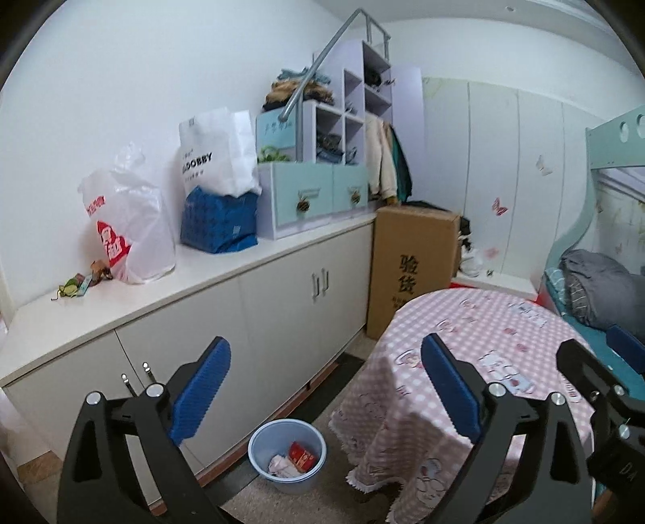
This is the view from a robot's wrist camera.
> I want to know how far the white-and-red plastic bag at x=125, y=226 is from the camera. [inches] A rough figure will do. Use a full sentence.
Looking through the camera, the white-and-red plastic bag at x=125, y=226 is about 21 in away.
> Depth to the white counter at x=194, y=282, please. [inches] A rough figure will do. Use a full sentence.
Seen from the camera, the white counter at x=194, y=282 lies at a depth of 22 in.
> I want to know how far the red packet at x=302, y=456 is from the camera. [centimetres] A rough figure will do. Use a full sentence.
The camera sees the red packet at x=302, y=456 at a depth of 71 cm.
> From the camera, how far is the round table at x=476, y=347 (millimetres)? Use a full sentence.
Along the camera's viewing axis, the round table at x=476, y=347 is 426 mm out.
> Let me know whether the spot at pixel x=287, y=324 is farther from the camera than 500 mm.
Yes
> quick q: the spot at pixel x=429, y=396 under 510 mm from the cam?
Yes
